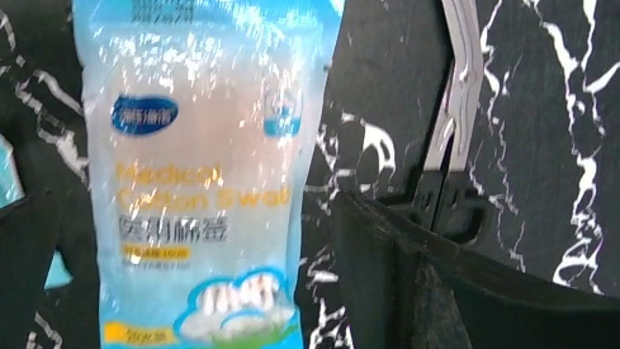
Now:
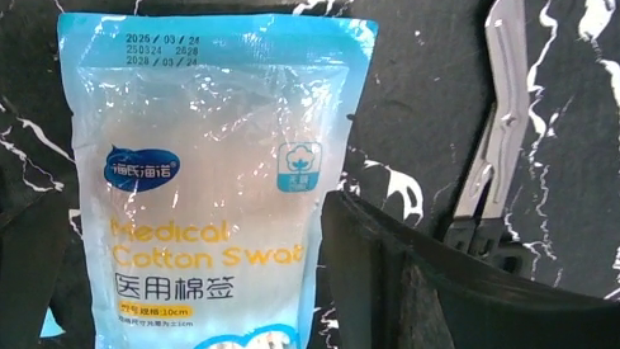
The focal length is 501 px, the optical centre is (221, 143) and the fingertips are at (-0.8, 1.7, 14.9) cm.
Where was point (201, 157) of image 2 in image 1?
[196, 104]
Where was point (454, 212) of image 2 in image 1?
[423, 165]
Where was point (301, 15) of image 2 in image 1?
out of view
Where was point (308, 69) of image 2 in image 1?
[289, 27]
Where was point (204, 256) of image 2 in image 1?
[200, 198]
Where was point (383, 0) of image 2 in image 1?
out of view
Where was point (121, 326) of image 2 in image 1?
[124, 271]
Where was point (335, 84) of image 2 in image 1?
[312, 41]
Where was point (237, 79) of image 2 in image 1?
[228, 35]
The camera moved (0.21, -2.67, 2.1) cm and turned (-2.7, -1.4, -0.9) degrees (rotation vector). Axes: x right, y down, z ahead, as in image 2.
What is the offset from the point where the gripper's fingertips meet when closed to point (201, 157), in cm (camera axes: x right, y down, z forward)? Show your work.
Match in image 1: (196, 104)
Lens distortion: small
With the camera's turn undone = (196, 104) rotated by (2.7, 1.4, 0.9) degrees = (209, 80)
Shift in y = 80 − 157 = -77 px
Pixels from centre = 80 − 143 = -63 px
Depth = (focal length × move down − pixels from centre × move ahead) ÷ shift = (501 × (-2.67) − (-63) × 2.1) ÷ (-77) = (-1337.67 − (-132.3)) ÷ (-77) = -1205.37 ÷ (-77) = 15.7 cm
Right of the camera = (x − centre x) × depth ÷ focal length = (201 − 221) × 15.7 ÷ 501 = -0.6 cm
Down from the camera = (y − centre y) × depth ÷ focal length = (157 − 143) × 15.7 ÷ 501 = 0.4 cm
From the fingertips = (right, down, depth) − fingertips = (-0.6, 0.4, 15.7) − (-0.8, 1.7, 14.9) = (0.2, -1.3, 0.8) cm
Is that point where the fingertips would close? maybe
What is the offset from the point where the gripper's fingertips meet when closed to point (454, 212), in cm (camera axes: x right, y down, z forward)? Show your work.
Match in image 1: (423, 165)
Lens distortion: small
With the camera's turn undone = (423, 165) rotated by (2.7, 1.4, 0.9) degrees = (437, 145)
Shift in y = 145 − 212 = -67 px
Pixels from centre = 145 − 143 = 2 px
Depth = (focal length × move down − pixels from centre × move ahead) ÷ shift = (501 × (-2.67) − 2 × 2.1) ÷ (-67) = (-1337.67 − 4.2) ÷ (-67) = -1341.87 ÷ (-67) = 20.0 cm
Right of the camera = (x − centre x) × depth ÷ focal length = (454 − 221) × 20.0 ÷ 501 = 9.3 cm
Down from the camera = (y − centre y) × depth ÷ focal length = (212 − 143) × 20.0 ÷ 501 = 2.8 cm
From the fingertips = (right, down, depth) − fingertips = (9.3, 2.8, 20.0) − (-0.8, 1.7, 14.9) = (10.1, 1.1, 5.1) cm
Is that point where the fingertips would close? no
